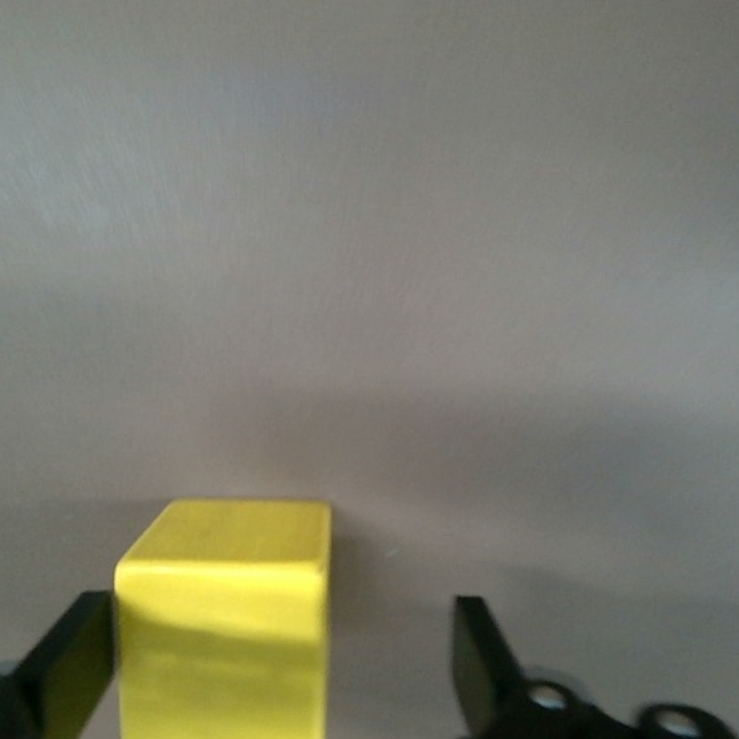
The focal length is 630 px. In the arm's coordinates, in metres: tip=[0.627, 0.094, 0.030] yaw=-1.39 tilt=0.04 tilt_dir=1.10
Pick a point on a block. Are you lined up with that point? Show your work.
Block: pixel (227, 644)
Where the gripper would land: (288, 615)
Gap right in the picture ≈ -0.012 m
Gap up in the picture ≈ 0.002 m
Picture right, in the arm's axes = (cos(yaw), sin(yaw)) = (cos(-1.39), sin(-1.39)) = (0.180, -0.984)
Picture up, in the arm's axes = (-sin(yaw), cos(yaw)) = (0.984, 0.180)
Move = gap right · picture right + gap up · picture up = -0.012 · (0.180, -0.984) + 0.002 · (0.984, 0.180) = (0.000, 0.012) m
Goal = tip + move = (0.627, 0.094) + (0.000, 0.012) = (0.627, 0.106) m
Distance to move = √(0.000² + 0.012²) = 0.012 m
Lined up (within 0.02 m)? 0.012 < 0.02, so yes
